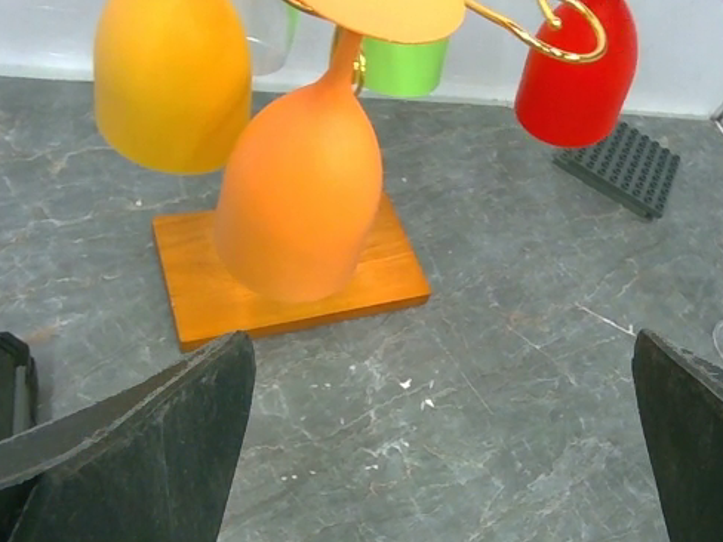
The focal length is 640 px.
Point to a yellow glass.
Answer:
(171, 52)

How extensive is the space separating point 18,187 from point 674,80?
0.797 m

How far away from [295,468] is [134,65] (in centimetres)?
29.3

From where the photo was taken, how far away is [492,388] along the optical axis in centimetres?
55.0

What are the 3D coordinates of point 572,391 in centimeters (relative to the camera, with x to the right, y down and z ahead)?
(19.4, 11.1, 56.6)

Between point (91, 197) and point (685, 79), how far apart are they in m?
0.767

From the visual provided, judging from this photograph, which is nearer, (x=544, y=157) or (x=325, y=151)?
(x=325, y=151)

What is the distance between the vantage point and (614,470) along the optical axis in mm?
528

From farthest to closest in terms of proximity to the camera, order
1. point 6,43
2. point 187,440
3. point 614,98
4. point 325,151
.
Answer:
point 6,43
point 614,98
point 325,151
point 187,440

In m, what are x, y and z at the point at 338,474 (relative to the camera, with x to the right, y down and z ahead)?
(-0.015, 0.151, 0.482)

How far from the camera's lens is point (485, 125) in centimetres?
75.6

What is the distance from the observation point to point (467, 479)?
49.9 centimetres

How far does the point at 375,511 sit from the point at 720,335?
0.430 m

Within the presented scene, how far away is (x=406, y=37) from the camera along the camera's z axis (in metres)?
0.226

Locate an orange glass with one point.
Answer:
[300, 185]

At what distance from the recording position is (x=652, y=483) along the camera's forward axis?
528 millimetres

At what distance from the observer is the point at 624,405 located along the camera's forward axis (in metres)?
0.569

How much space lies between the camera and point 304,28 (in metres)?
0.686

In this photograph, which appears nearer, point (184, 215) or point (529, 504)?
point (529, 504)
